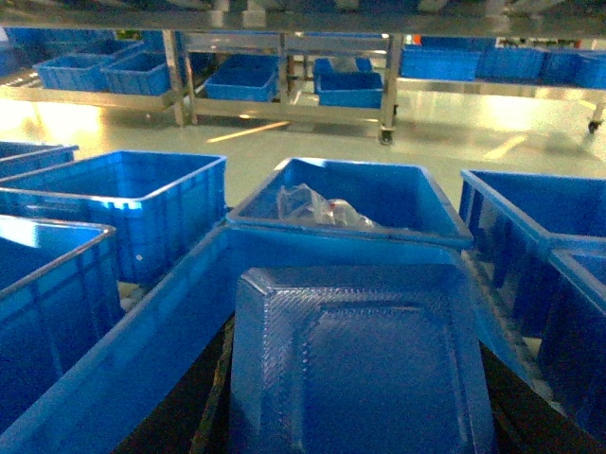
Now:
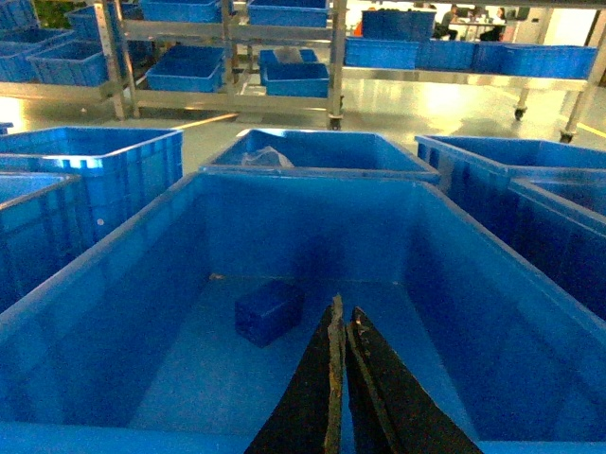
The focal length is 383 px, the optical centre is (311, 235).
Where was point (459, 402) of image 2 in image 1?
out of view
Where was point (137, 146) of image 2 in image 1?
[178, 182]
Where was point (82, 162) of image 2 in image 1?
[125, 204]
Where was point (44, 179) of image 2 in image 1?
[86, 230]
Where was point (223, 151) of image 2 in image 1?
[258, 192]
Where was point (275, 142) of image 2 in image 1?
[314, 172]
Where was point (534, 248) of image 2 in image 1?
[572, 333]
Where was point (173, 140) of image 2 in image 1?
[216, 168]
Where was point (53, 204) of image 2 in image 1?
[89, 260]
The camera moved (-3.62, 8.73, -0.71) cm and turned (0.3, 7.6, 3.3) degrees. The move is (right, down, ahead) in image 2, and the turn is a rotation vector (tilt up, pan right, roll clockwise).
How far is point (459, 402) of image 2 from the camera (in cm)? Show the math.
In image 1: out of view, so can't triangulate
Estimated depth ≈ 36.1 cm
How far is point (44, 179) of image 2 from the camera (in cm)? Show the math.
In image 1: (86, 230)
Lens distortion: small
Without the rotation = (86, 230) rotated by (-0.3, -7.6, -3.3) degrees = (12, 247)
Parallax in y = 247 − 179 = 68 px
Pixels from centre = 247 − 235 = 12 px
Depth = (focal length × move down − pixels from centre × move ahead) / parallax = (383 × 8.73 − 12 × (-0.71)) / 68 = (3343.59 − (-8.52)) / 68 = 3352.11 / 68 = 49.3 cm
